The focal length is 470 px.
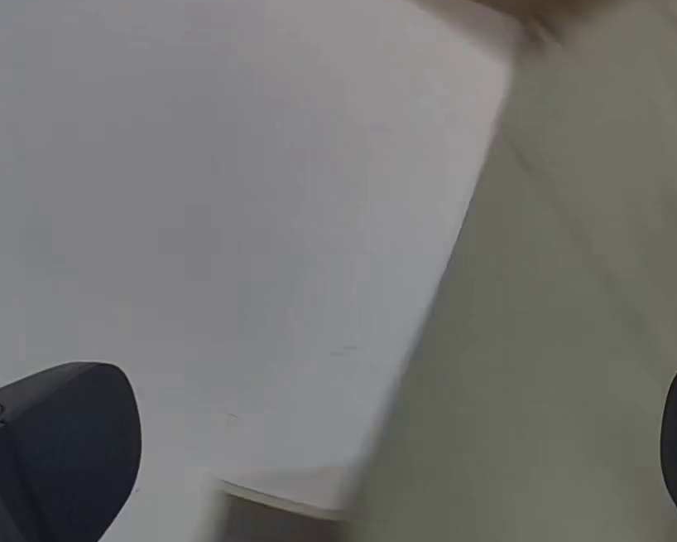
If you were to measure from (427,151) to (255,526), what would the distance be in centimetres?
118.0

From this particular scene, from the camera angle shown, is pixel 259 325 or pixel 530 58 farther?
pixel 259 325

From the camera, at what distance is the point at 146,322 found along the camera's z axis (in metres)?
1.237

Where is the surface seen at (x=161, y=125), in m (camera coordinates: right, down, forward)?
(-0.442, -0.334, 1.071)

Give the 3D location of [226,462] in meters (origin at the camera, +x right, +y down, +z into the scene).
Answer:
(-0.345, 0.593, 1.374)

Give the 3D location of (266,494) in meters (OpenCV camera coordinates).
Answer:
(-0.235, 0.713, 1.408)

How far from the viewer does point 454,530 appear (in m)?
0.636

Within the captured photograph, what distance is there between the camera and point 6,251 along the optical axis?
1.208 meters

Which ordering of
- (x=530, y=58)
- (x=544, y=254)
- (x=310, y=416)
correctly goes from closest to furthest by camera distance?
(x=544, y=254) < (x=530, y=58) < (x=310, y=416)

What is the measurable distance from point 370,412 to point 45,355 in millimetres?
991

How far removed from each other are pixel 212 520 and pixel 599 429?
3.951 ft

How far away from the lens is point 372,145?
1.062m

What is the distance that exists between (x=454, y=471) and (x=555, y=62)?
0.792m

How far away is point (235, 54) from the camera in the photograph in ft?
3.312

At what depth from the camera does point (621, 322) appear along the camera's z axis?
0.446 meters

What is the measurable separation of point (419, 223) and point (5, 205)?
1171mm

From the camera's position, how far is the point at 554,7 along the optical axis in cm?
71.4

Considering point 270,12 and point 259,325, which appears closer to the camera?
point 270,12

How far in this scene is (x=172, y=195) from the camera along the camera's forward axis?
1.123 m

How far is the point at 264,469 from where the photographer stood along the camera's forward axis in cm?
137.5

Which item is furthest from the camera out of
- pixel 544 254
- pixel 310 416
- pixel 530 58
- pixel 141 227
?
pixel 310 416

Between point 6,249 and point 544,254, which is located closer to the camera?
point 544,254

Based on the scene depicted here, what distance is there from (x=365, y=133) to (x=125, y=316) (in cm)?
81.5
